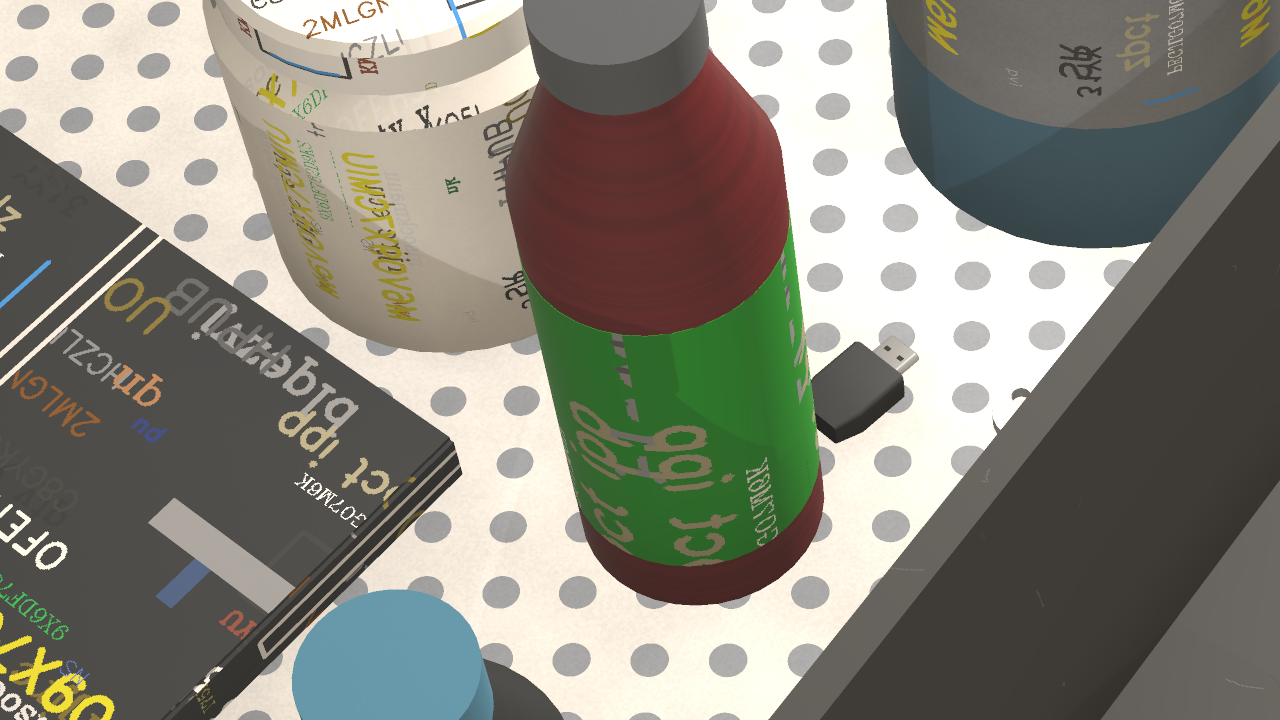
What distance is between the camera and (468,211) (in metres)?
0.68

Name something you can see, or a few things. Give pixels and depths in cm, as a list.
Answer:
- plug (860, 387): 69.4 cm

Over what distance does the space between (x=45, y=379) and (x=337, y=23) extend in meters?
0.12

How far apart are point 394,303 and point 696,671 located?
0.330 ft

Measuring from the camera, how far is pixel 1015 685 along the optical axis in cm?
59.5

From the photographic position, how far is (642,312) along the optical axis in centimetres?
59.6

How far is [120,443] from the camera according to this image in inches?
27.55

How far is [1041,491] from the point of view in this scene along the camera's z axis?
0.56 m

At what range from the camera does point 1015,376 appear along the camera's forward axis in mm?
700

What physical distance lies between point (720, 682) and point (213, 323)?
0.446ft

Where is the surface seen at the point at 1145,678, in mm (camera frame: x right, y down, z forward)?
(97, 61, 653)

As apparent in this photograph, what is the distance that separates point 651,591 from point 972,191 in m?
0.11

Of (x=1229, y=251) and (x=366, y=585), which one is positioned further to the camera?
(x=366, y=585)

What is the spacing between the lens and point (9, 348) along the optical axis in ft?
2.35

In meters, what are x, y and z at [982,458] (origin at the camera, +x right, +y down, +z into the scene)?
(0.055, 0.016, 0.546)

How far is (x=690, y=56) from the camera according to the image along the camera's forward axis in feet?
1.85

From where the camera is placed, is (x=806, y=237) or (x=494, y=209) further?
(x=806, y=237)
